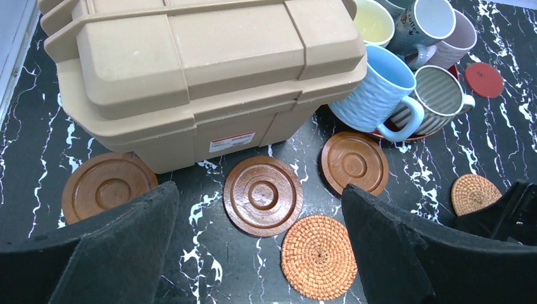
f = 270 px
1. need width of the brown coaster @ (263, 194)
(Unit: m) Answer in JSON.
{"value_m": 0.108}
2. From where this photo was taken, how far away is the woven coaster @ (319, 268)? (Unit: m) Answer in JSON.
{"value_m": 0.356}
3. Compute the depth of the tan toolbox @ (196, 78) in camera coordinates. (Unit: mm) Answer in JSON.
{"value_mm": 182}
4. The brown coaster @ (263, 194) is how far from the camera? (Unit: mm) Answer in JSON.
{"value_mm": 375}
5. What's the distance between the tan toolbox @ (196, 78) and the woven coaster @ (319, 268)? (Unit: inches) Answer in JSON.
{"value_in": 11.4}
